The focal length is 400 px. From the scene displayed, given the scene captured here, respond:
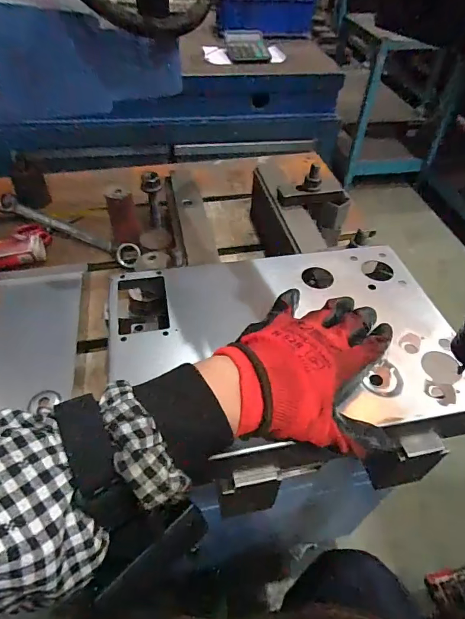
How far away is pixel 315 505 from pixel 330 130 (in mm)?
1054

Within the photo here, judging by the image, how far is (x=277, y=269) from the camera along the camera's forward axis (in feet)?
1.338

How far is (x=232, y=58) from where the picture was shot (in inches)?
45.19

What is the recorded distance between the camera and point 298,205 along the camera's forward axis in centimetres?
57.4

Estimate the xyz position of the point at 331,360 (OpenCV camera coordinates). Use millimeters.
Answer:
(68, 35, 272)

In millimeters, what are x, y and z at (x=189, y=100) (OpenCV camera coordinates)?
(-115, -564, 1062)

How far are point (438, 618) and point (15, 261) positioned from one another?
1.140 metres

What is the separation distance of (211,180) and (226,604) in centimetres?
83.4

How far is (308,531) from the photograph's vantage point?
0.939m

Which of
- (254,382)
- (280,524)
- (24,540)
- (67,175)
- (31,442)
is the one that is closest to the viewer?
(24,540)

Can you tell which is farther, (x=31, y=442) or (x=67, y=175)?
(x=67, y=175)

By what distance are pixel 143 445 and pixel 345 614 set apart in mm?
432

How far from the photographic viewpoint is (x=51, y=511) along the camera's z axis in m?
0.181

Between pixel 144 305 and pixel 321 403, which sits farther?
pixel 144 305

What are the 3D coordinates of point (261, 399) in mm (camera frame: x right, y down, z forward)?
(17, 55, 240)

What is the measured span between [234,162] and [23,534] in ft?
2.456

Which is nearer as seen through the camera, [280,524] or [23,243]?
[23,243]

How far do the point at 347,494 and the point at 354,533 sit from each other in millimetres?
112

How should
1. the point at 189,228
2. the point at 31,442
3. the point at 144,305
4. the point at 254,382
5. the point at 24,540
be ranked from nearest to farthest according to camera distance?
the point at 24,540 → the point at 31,442 → the point at 254,382 → the point at 144,305 → the point at 189,228

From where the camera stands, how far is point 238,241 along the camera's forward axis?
614 mm

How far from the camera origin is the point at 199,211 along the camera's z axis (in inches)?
22.06

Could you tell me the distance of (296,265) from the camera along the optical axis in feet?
1.360

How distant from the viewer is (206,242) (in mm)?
510
